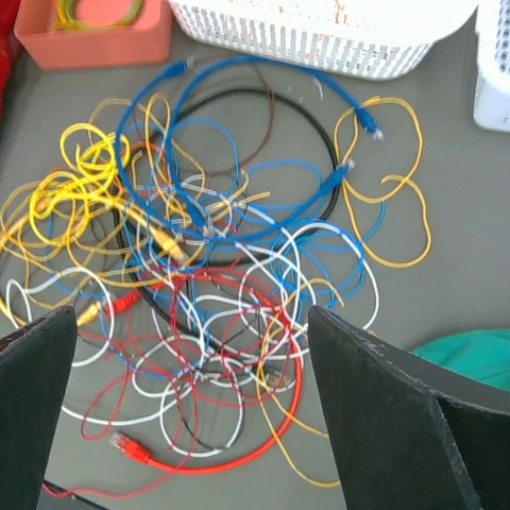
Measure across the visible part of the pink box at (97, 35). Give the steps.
Physical span ≈ 19.3 cm
Edges: (15, 35), (171, 35)
Span in pixels = 171 − 15 = 156 px
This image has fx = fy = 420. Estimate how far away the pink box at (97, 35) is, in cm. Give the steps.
Distance = focal length × physical span ÷ span in pixels = 420 × 19.3 ÷ 156 = 52.0 cm
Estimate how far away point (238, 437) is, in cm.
39.0
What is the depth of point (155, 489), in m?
0.39
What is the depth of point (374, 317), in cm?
40.2
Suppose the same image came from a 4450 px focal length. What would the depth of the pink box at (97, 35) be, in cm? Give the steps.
Distance = focal length × physical span ÷ span in pixels = 4450 × 19.3 ÷ 156 = 550.5 cm
